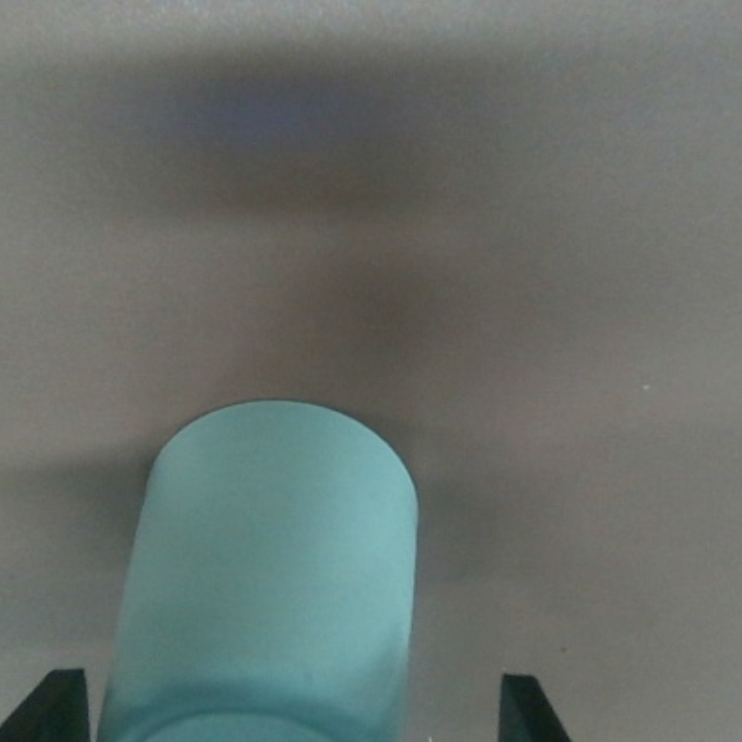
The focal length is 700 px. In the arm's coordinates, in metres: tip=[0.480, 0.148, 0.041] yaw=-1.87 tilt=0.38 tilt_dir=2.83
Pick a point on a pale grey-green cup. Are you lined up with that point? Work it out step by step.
Pale grey-green cup: at (260, 616)
Going straight down, the gripper lands at: (301, 690)
Error right in the image ≈ -0.005 m
Error up in the image ≈ 0.040 m
Image right, in the arm's axes = (cos(yaw), sin(yaw)) = (cos(-1.87), sin(-1.87)) = (-0.295, -0.956)
Image up, in the arm's axes = (-sin(yaw), cos(yaw)) = (0.956, -0.295)
Move = error right × image right + error up × image up = -0.005 × (-0.295, -0.956) + 0.040 × (0.956, -0.295) = (0.040, -0.007) m
New position = tip + move = (0.480, 0.148) + (0.040, -0.007) = (0.520, 0.141) m
Length of the move = √(0.040² + (-0.007)²) = 0.041 m
Lined up (within 0.02 m)? 0.041 ≥ 0.02, so no
